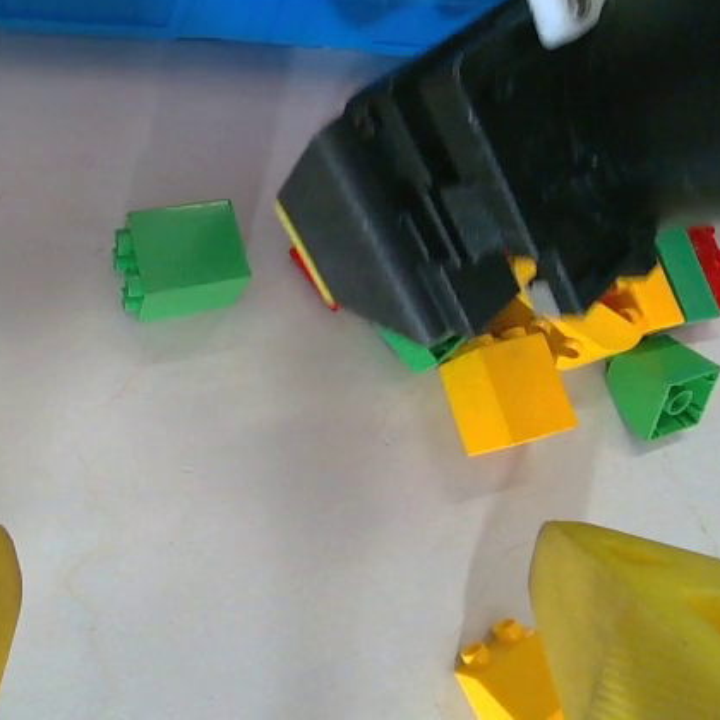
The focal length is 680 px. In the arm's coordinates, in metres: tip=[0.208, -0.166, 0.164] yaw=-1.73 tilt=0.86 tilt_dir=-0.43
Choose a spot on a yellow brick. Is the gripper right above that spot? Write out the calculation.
Yellow brick: pixel (506, 672)
Going straight down, the gripper lands at: (145, 566)
Error right in the picture ≈ 0.124 m
Error up in the picture ≈ -0.036 m
Picture right, in the arm's axes = (cos(yaw), sin(yaw)) = (cos(-1.73), sin(-1.73)) = (-0.159, -0.987)
Picture up, in the arm's axes = (-sin(yaw), cos(yaw)) = (0.987, -0.159)
Move = error right * picture right + error up * picture up = 0.124 * (-0.159, -0.987) + (-0.036) * (0.987, -0.159) = (-0.055, -0.117) m
Goal = tip + move = (0.208, -0.166) + (-0.055, -0.117) = (0.153, -0.283) m
Distance to move = sqrt((-0.055)^2 + (-0.117)^2) = 0.129 m
Lined up (within 0.02 m)? 0.129 >= 0.02, so no
